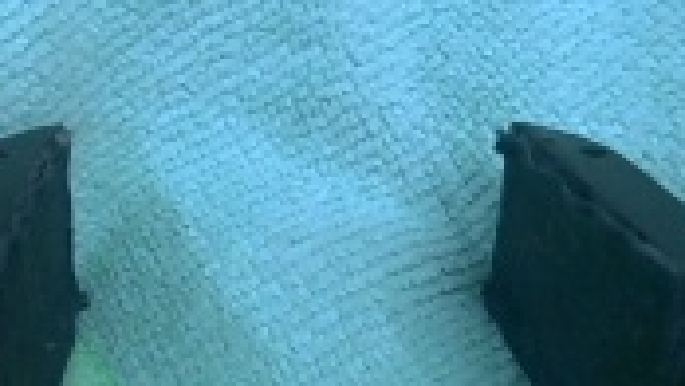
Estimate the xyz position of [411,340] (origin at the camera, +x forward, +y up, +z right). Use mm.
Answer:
(93, -15, 7)

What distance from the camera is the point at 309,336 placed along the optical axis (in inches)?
3.56

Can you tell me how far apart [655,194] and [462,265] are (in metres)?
0.024

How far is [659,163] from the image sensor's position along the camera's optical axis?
0.105m

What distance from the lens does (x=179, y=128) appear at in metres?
0.099

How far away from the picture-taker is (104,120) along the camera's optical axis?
9.7 centimetres

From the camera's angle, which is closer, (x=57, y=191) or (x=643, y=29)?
(x=57, y=191)

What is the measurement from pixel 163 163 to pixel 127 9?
20 millimetres

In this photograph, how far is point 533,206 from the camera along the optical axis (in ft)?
0.292

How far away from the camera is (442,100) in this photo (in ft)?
0.346

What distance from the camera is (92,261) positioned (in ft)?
0.305

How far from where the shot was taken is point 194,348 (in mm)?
89

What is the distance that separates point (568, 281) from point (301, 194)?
0.100ft

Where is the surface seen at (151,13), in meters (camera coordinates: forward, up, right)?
(0.101, 0.022, -0.023)

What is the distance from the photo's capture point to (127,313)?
90 millimetres

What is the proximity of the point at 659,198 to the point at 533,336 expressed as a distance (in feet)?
0.062

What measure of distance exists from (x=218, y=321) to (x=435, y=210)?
28 mm

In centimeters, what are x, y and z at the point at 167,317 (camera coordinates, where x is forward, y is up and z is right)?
(9.0, -1.3, -1.9)
